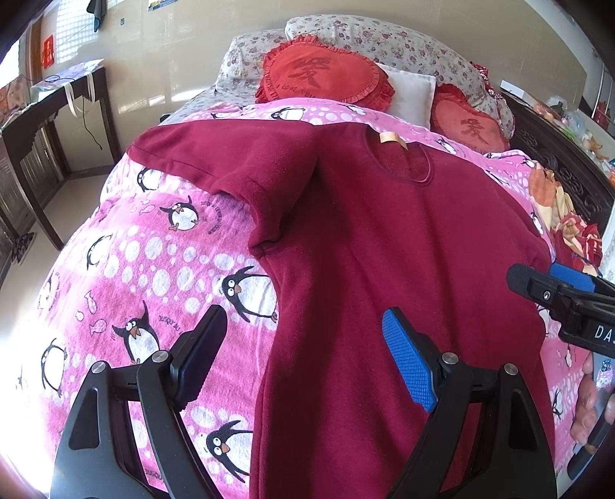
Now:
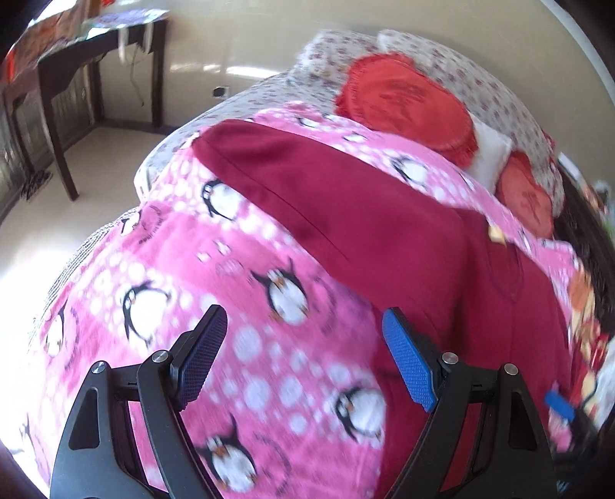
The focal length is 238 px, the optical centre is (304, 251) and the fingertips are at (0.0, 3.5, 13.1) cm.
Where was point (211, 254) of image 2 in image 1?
[138, 207]
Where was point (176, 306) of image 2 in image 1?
[114, 239]
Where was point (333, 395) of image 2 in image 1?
[219, 278]
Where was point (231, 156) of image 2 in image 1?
[151, 149]
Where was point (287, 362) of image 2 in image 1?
[181, 256]
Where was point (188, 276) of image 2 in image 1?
[122, 222]
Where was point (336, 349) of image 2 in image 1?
[219, 242]
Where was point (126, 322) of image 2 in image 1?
[87, 263]
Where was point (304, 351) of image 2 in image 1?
[193, 246]
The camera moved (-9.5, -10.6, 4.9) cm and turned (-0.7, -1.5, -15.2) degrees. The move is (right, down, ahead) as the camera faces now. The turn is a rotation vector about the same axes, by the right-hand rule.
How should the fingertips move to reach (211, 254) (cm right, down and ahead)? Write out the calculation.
Same point in image 1: (138, 207)
Lens distortion: too large to triangulate
Depth ≈ 18.1 cm
Right of the camera ≈ -7.5 cm
Down from the camera ≈ 0.2 cm
From the fingertips = (right, down, depth) - fingertips = (-7.5, 0.2, 18.1) - (0.0, 3.5, 13.1) = (-7.5, -3.3, 5.0) cm
Would the fingertips close on that exact spot? no
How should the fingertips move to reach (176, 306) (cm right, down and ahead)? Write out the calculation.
Same point in image 1: (114, 239)
Lens distortion: too large to triangulate
Depth ≈ 14.8 cm
Right of the camera ≈ -9.1 cm
Down from the camera ≈ 3.9 cm
From the fingertips = (right, down, depth) - fingertips = (-9.1, 3.9, 14.8) - (0.0, 3.5, 13.1) = (-9.1, 0.4, 1.7) cm
Would the fingertips close on that exact spot? no
